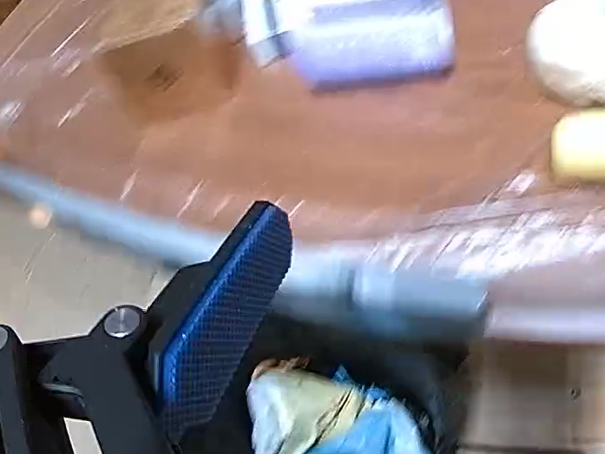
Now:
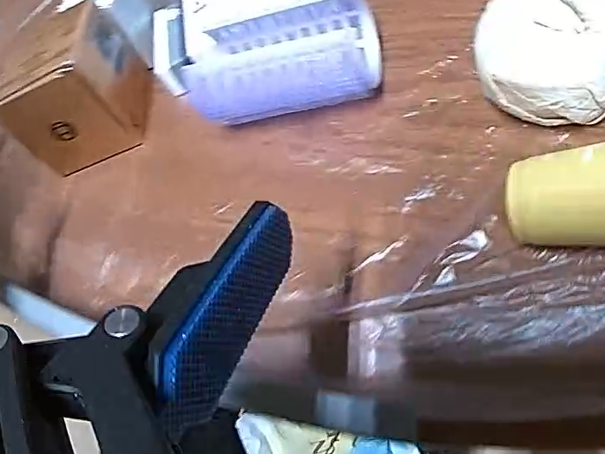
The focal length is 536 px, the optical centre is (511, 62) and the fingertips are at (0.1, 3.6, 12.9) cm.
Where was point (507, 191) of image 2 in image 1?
[555, 137]
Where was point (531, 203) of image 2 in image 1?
[572, 145]
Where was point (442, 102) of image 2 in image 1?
[499, 81]
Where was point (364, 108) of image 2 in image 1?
[437, 81]
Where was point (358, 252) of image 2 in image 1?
[429, 184]
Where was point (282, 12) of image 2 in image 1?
out of view
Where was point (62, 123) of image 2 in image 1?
[161, 74]
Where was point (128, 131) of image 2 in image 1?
[219, 87]
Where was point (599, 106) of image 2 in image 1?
out of view
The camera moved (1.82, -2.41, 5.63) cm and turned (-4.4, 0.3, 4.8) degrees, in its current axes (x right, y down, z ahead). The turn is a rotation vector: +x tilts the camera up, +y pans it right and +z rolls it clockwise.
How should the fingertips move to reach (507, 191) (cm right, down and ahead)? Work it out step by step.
Same point in image 1: (555, 137)
Lens distortion: small
Without the rotation = (555, 137) rotated by (4.4, -0.3, -4.8) degrees = (556, 92)
Disparity in y = 92 - 191 = -99 px
Pixels from centre = 92 - 62 = 30 px
Depth = (focal length * move down - pixels from centre * move ahead) / disparity = (536 * (-2.41) - 30 * 5.63) / (-99) = (-1291.76 - 168.9) / (-99) = -1460.66 / (-99) = 14.8 cm
Right of the camera = (x - centre x) * depth / focal length = (507 - 511) * 14.8 / 536 = -0.1 cm
Down from the camera = (y - centre y) * depth / focal length = (191 - 62) * 14.8 / 536 = 3.6 cm
Offset = (right, down, depth) - fingertips = (-0.1, 3.6, 14.8) - (0.1, 3.6, 12.9) = (-0.2, 0.0, 1.9) cm
Would closing now pinch that exact spot? no
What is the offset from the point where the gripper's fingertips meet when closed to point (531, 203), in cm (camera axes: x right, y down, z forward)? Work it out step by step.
Same point in image 1: (572, 145)
Lens distortion: small
Without the rotation = (572, 145) rotated by (4.4, -0.3, -4.8) degrees = (574, 98)
Disparity in y = 98 - 203 = -105 px
Pixels from centre = 98 - 62 = 36 px
Depth = (focal length * move down - pixels from centre * move ahead) / disparity = (536 * (-2.41) - 36 * 5.63) / (-105) = (-1291.76 - 202.68) / (-105) = -1494.44 / (-105) = 14.2 cm
Right of the camera = (x - centre x) * depth / focal length = (531 - 511) * 14.2 / 536 = 0.5 cm
Down from the camera = (y - centre y) * depth / focal length = (203 - 62) * 14.2 / 536 = 3.7 cm
Offset = (right, down, depth) - fingertips = (0.5, 3.7, 14.2) - (0.1, 3.6, 12.9) = (0.4, 0.1, 1.3) cm
Would closing now pinch that exact spot? maybe
